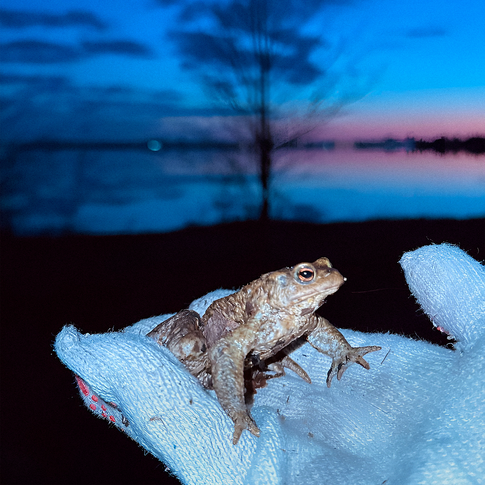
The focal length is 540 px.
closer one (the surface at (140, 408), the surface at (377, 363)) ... the surface at (140, 408)
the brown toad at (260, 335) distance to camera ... 17 centimeters
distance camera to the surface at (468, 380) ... 15 centimeters
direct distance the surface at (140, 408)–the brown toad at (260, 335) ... 4 centimeters
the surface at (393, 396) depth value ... 17 centimeters
